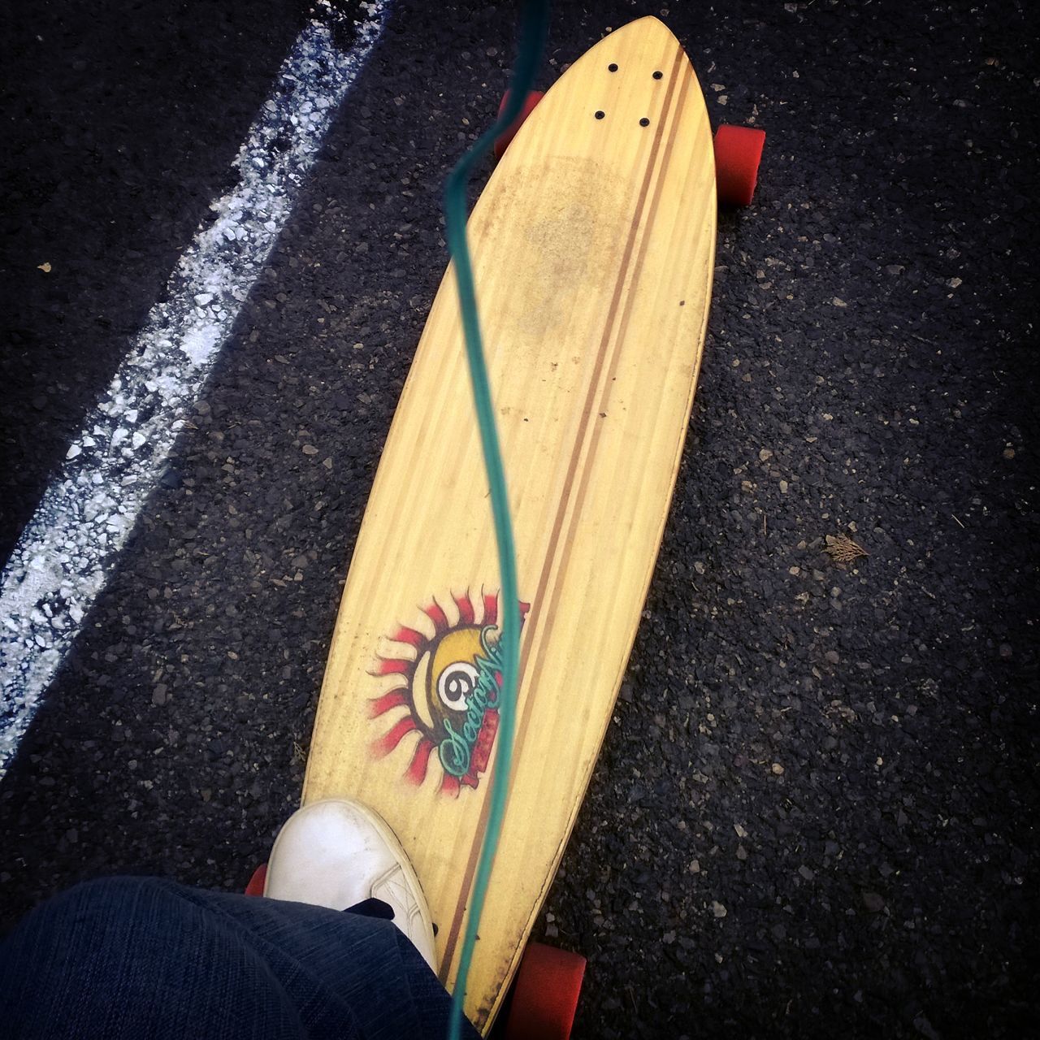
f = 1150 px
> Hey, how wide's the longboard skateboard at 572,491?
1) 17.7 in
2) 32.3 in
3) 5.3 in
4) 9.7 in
4
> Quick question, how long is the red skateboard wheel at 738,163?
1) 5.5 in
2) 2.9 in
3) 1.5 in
2
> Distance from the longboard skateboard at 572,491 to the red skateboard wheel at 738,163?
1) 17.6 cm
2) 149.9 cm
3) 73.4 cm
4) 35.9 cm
4
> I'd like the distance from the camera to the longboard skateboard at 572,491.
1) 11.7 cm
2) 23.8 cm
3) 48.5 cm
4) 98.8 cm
4
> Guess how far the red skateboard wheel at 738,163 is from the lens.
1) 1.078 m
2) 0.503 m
1
